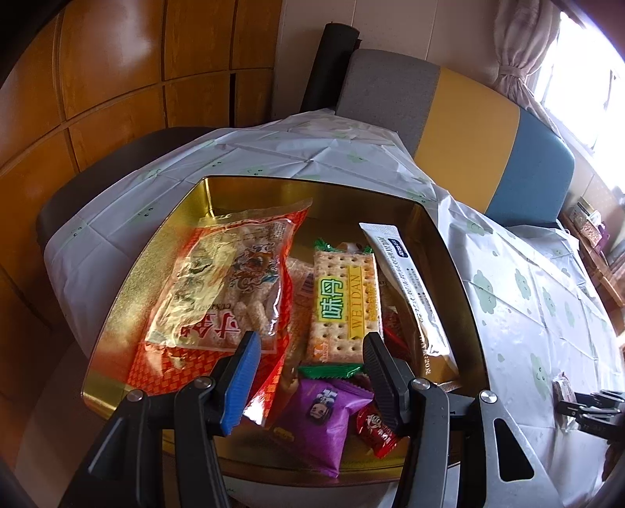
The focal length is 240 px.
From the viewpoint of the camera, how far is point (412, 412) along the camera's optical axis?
0.231 ft

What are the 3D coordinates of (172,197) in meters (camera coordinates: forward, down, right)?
(0.319, -0.117, -0.216)

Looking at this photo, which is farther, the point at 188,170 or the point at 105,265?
the point at 188,170

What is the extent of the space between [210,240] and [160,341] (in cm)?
12.0

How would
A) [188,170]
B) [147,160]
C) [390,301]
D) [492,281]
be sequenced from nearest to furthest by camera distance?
[390,301] → [492,281] → [188,170] → [147,160]

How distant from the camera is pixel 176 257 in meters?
0.231

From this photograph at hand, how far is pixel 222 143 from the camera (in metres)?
0.465

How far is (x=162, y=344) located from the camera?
0.525ft

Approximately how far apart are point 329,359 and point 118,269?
0.262 m

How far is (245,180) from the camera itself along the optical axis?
264mm

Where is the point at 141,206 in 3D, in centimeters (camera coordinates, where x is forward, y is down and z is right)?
(30.1, -10.5, -26.6)

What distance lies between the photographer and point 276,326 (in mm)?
157

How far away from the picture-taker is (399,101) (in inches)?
28.71

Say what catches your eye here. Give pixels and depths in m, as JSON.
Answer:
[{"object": "gold tin", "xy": [129, 289], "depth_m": 0.155}, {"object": "cracker pack", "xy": [344, 301], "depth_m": 0.170}]

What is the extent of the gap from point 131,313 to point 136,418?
14.2cm

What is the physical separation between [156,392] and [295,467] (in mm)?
117

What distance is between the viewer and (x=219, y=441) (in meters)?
0.135

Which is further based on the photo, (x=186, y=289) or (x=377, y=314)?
(x=186, y=289)
